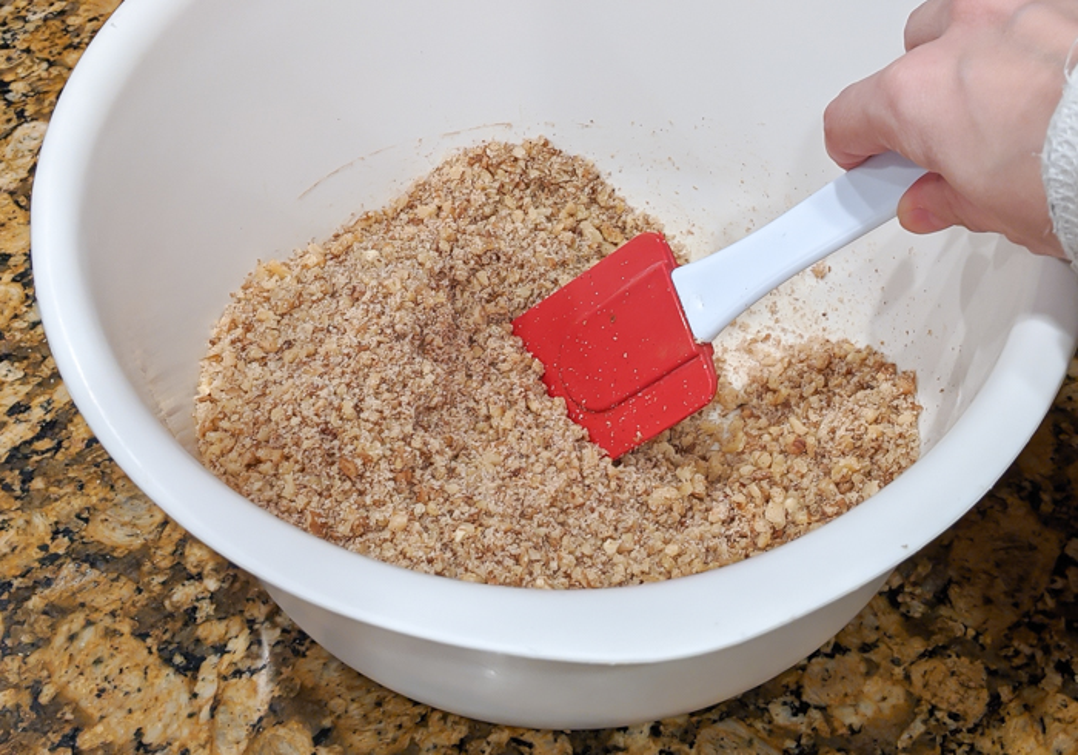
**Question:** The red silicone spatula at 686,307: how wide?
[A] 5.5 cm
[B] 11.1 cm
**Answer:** A

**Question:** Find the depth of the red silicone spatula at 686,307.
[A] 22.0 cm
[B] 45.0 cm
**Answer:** B

